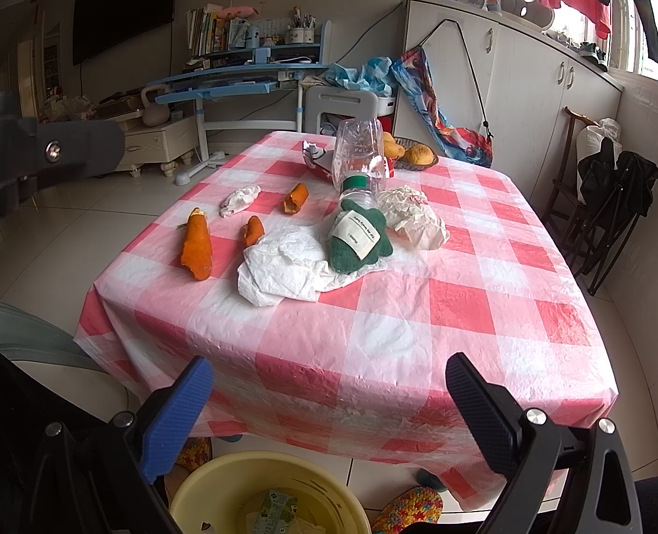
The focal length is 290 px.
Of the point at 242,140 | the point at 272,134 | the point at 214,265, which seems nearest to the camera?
the point at 214,265

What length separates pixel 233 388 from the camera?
9.12 inches

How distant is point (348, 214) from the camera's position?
240mm

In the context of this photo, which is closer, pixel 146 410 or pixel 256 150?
pixel 146 410

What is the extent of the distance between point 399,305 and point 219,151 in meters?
1.80

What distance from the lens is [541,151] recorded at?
1.08 meters

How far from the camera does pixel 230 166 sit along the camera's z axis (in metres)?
0.42

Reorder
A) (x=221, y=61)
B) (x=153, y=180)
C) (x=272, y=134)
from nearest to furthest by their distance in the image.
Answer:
(x=272, y=134), (x=221, y=61), (x=153, y=180)

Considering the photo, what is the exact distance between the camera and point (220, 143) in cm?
163.8

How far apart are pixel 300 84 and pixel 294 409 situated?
1.35 m

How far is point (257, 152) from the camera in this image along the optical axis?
468 mm

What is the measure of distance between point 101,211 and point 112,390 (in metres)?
1.15

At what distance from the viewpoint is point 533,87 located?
894mm

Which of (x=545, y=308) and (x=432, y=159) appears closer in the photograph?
(x=545, y=308)

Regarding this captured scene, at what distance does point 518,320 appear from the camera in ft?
0.69

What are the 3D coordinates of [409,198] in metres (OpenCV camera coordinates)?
(0.087, -0.075, 0.299)

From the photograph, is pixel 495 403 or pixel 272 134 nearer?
pixel 495 403

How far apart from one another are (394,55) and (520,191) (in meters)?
0.97

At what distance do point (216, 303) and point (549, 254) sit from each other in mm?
385

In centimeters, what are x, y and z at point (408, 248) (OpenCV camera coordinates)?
(8.0, -1.9, 28.2)

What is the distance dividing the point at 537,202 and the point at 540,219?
10.4 cm

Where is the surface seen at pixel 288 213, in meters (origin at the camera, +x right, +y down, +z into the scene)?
(-0.045, -0.059, 0.312)

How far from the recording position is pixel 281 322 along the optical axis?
0.653 feet
